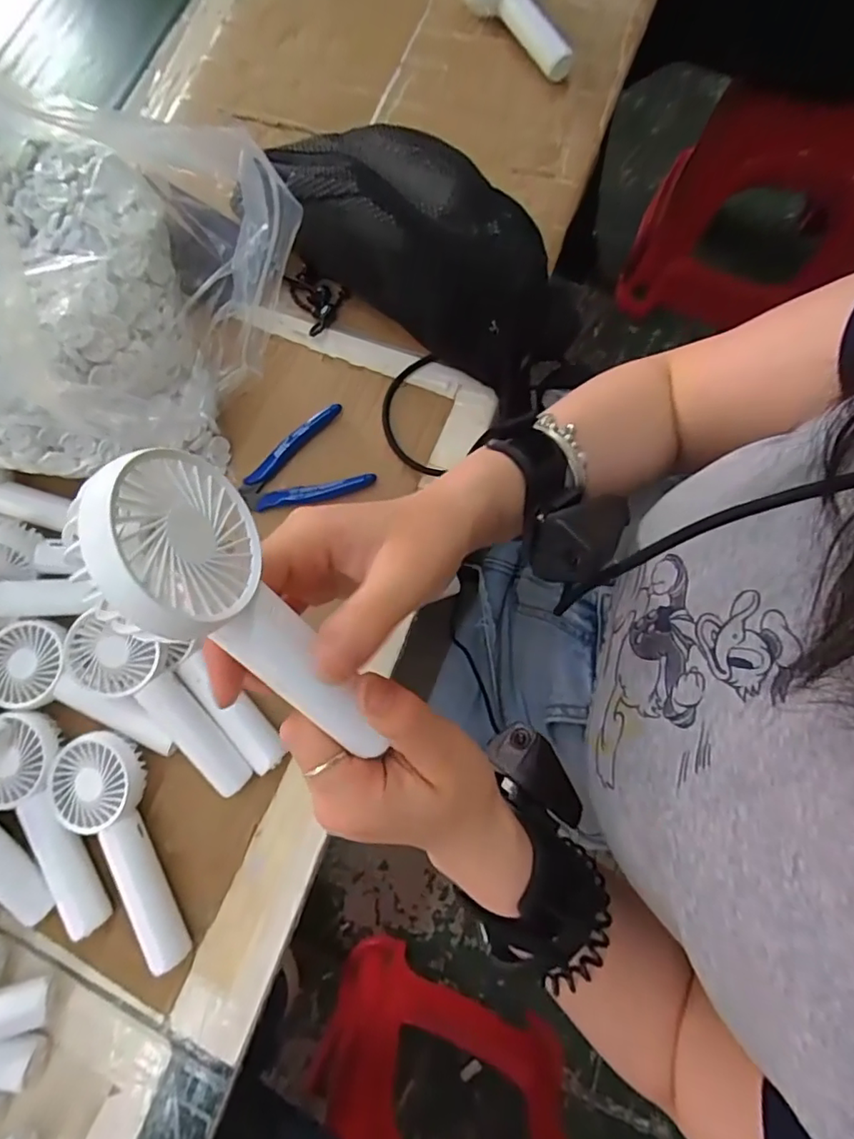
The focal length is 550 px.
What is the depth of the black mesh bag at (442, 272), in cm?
41.9
